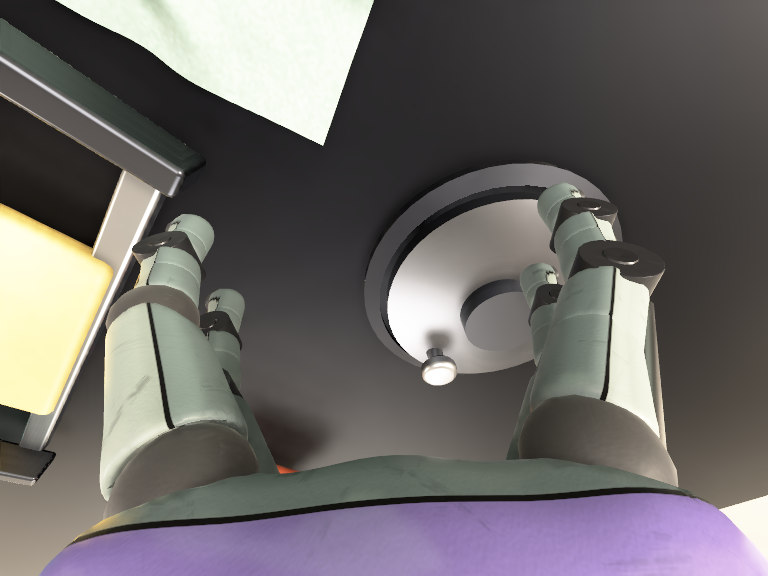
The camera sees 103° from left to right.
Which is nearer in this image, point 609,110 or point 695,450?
point 609,110

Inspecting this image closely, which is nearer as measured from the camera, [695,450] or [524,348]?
[524,348]

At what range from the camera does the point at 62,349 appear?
0.652ft

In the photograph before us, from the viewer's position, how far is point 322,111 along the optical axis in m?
0.146

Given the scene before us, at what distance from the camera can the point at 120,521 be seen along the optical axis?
33 mm

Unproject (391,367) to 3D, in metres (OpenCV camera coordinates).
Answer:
(0.006, 0.068, 0.261)

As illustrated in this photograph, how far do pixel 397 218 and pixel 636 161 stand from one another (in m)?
0.135

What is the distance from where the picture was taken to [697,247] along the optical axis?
20.4 centimetres

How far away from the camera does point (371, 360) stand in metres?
0.254

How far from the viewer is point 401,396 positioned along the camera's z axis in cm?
28.6

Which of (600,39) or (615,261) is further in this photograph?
(600,39)

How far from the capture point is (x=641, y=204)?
18.3 cm

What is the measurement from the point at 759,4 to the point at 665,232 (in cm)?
10.9

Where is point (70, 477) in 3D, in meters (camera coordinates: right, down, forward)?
(-0.355, 0.215, 0.346)

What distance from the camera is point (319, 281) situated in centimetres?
20.5

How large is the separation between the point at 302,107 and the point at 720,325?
351 millimetres

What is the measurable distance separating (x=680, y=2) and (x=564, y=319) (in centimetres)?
16.9

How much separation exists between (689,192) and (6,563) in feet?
3.311

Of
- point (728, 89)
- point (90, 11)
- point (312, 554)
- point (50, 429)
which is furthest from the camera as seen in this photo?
point (50, 429)

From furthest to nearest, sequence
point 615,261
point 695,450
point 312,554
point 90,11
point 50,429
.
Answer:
point 695,450 → point 50,429 → point 90,11 → point 615,261 → point 312,554

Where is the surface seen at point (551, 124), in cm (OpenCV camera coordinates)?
(8.5, -8.3, 15.5)

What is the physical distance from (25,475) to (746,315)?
2.022ft

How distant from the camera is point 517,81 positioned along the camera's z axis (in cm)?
14.4
